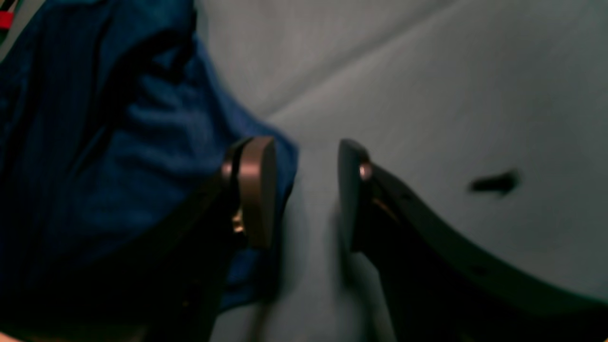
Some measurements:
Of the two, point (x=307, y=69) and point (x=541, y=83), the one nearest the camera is point (x=541, y=83).
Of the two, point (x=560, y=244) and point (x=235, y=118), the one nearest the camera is point (x=560, y=244).
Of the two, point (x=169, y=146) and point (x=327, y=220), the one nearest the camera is point (x=327, y=220).
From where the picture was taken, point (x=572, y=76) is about 10.8 centimetres away.
